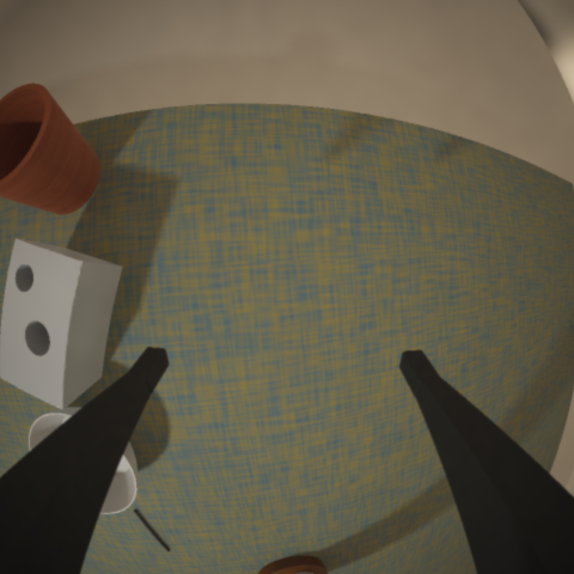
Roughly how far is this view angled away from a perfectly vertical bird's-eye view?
12 deg
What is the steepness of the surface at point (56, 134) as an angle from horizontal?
88 deg
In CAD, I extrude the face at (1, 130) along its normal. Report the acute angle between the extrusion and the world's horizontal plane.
2 deg
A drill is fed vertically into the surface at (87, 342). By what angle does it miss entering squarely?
90 deg
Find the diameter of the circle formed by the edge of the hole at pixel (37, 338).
2.2 cm
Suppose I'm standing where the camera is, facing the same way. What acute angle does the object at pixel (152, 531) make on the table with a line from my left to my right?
73 deg
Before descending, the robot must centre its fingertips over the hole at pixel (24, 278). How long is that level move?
15.2 cm
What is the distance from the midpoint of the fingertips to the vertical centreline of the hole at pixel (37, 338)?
14.1 cm
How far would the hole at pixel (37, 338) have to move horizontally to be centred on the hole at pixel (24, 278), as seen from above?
3.8 cm
